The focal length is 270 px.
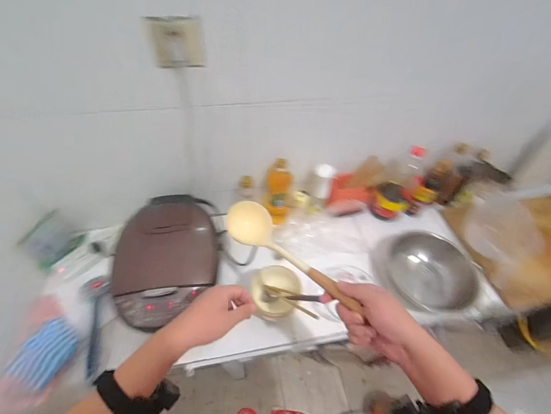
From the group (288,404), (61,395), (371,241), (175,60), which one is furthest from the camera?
(288,404)

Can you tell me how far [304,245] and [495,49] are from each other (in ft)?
3.839

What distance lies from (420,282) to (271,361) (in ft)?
2.999

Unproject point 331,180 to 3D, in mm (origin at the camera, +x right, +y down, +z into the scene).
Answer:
(178, -84, 850)

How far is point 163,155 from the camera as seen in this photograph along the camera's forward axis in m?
0.731

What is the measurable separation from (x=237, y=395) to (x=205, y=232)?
1.051 metres

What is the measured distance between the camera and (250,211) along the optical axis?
55.9cm

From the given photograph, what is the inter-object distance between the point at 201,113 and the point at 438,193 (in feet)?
2.688

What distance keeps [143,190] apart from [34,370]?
1.568 ft

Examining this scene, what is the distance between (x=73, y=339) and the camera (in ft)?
2.096

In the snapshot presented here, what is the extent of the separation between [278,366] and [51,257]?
3.673 ft

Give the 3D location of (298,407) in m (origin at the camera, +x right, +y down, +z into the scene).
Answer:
(0.111, 0.962, 1.278)

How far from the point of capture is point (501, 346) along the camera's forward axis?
1.571 meters

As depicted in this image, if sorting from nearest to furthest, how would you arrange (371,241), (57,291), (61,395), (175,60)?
1. (175,60)
2. (61,395)
3. (57,291)
4. (371,241)

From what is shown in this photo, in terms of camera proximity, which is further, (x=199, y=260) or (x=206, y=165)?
(x=206, y=165)

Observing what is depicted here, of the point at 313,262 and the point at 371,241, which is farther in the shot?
the point at 371,241

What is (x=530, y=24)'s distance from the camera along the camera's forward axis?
1.003 m

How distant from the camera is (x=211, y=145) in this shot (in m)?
0.726

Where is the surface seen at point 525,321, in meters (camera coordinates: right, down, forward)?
(1.353, 0.617, 1.439)

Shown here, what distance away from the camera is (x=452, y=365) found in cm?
32.6

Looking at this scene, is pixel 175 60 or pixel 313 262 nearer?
pixel 175 60

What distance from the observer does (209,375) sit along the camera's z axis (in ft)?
4.374

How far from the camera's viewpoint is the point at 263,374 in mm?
1340
